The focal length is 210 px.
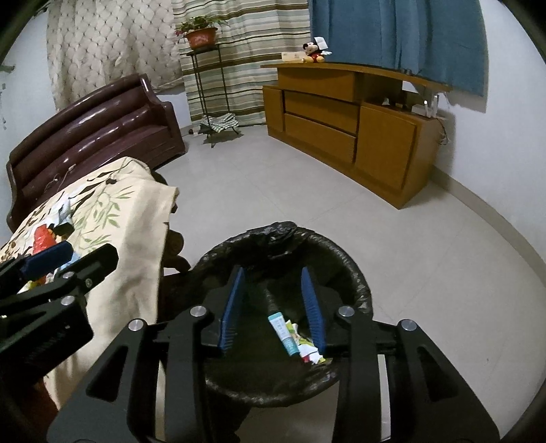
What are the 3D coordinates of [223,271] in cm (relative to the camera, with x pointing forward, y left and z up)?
(31.6, 7.8, -8.0)

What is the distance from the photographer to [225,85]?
1717 mm

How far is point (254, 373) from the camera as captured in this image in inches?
7.89

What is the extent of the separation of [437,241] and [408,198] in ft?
1.019

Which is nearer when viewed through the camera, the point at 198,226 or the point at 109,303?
the point at 109,303

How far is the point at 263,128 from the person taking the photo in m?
2.035

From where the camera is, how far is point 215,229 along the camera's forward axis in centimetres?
103.5

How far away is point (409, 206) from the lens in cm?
100.6

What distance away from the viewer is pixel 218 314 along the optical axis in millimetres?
76

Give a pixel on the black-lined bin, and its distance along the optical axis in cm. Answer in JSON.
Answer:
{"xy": [354, 273], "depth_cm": 24.0}

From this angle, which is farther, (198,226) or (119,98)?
(119,98)

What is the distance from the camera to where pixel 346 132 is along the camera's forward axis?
1073 mm

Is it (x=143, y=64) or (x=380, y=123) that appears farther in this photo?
(x=143, y=64)

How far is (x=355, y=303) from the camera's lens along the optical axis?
215 mm

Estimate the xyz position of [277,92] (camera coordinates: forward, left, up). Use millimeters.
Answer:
(1388, -32, 967)

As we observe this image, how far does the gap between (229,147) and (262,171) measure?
0.598m

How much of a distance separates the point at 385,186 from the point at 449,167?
597 mm

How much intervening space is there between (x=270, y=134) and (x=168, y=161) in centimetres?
98.3
